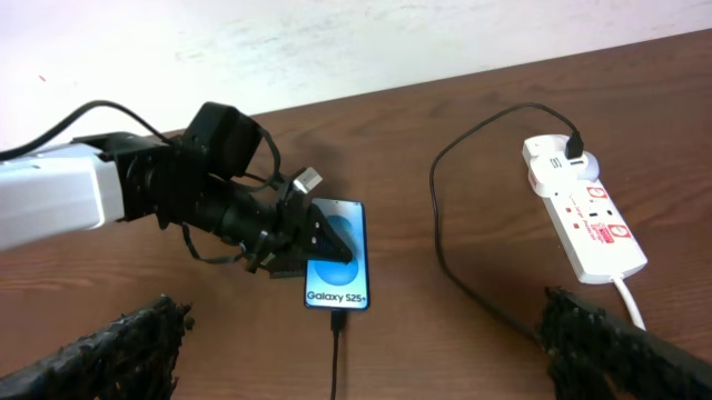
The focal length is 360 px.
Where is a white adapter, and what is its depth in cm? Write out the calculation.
Pixel: (606, 257)
Edge pixels: (563, 245), (620, 215)
Size in pixels = √((620 - 563)² + (245 - 215)²) = 64 px
True size ≈ 6.8 cm
Distance = focal length · true size / size in pixels = 360 · 6.8 / 64 = 38.2 cm
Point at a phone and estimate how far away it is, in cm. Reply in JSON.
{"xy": [337, 279], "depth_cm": 42.7}
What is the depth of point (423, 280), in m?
0.424
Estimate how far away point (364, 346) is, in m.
0.393
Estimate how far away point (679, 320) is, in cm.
33.7
